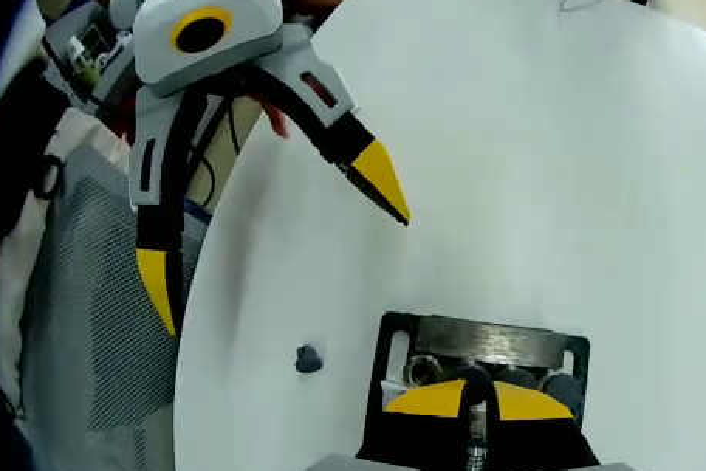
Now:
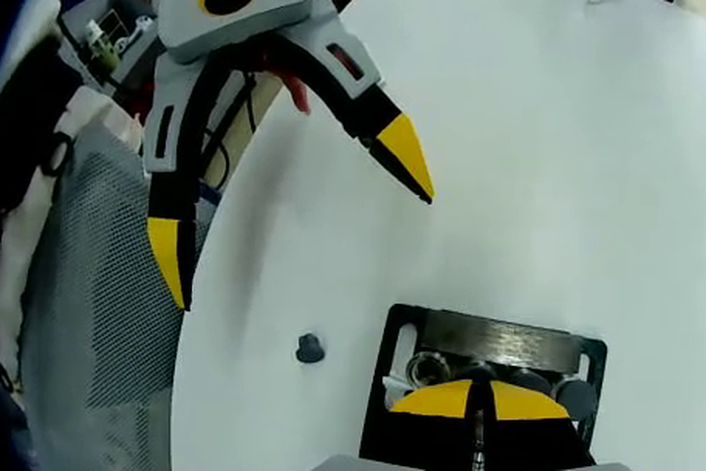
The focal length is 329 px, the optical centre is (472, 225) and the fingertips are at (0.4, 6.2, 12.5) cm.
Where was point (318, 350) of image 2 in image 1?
[315, 360]
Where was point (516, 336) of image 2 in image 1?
[502, 337]
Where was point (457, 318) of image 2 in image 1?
[447, 322]
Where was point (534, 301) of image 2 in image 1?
[516, 302]
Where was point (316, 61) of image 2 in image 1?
[290, 90]
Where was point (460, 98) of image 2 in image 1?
[434, 111]
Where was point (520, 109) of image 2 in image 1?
[494, 119]
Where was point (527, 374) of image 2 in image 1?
[514, 370]
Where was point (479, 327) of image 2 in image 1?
[468, 330]
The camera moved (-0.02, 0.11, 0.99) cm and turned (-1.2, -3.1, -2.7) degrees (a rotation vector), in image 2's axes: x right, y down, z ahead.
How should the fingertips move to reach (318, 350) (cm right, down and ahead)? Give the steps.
Match in image 1: (315, 360)
Lens distortion: too large to triangulate
Depth by eye ≈ 17.9 cm
Right of the camera ≈ -9.6 cm
Down from the camera ≈ 7.8 cm
From the fingertips = (right, down, depth) - fingertips = (-9.6, 7.8, 17.9) - (0.4, 6.2, 12.5) = (-10.0, 1.6, 5.4) cm
Would the fingertips close on that exact spot? no
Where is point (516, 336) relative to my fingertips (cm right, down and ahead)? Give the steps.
Match in image 1: (502, 337)
Lens distortion: small
Without the rotation = (502, 337) rotated by (1.2, 3.1, 2.7) degrees = (515, 332)
Disparity in y = 332 - 336 = -4 px, too small to triangulate
Depth by eye ≈ 15.5 cm
Right of the camera ≈ 2.2 cm
Down from the camera ≈ 5.5 cm
From the fingertips = (right, down, depth) - fingertips = (2.2, 5.5, 15.5) - (0.4, 6.2, 12.5) = (1.8, -0.7, 3.0) cm
Would the fingertips close on that exact spot? no
